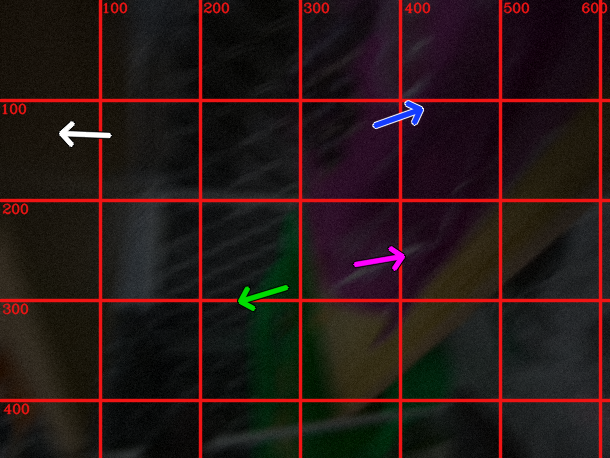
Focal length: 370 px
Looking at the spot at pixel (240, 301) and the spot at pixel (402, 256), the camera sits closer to the spot at pixel (402, 256).
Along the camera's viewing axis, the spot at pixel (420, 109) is 0.129m out.
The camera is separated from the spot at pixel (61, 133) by 0.131m.
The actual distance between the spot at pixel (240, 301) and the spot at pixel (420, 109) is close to 0.789m.
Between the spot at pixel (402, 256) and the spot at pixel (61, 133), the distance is 0.123m.
